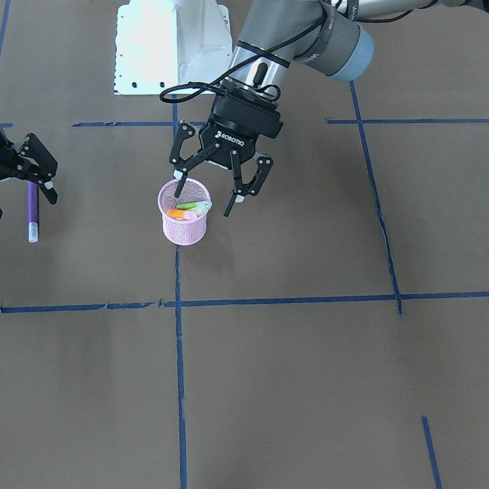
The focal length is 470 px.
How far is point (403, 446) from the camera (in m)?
0.749
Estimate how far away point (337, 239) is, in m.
0.902
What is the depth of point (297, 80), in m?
1.064
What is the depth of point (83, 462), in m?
0.725
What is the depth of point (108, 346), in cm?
80.3
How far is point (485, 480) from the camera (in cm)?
74.0
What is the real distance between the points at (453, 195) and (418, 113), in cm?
20.8
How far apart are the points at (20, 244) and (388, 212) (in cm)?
71.1
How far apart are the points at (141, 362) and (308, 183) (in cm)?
48.0
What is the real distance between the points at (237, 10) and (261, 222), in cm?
57.3
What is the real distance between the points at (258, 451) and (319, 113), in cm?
69.5
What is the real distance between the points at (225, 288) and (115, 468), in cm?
34.4
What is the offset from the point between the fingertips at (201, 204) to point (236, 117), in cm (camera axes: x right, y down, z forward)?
4.7, -10.6, -8.1
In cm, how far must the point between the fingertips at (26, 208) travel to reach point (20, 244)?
20.0
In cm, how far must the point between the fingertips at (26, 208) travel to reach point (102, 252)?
20.1
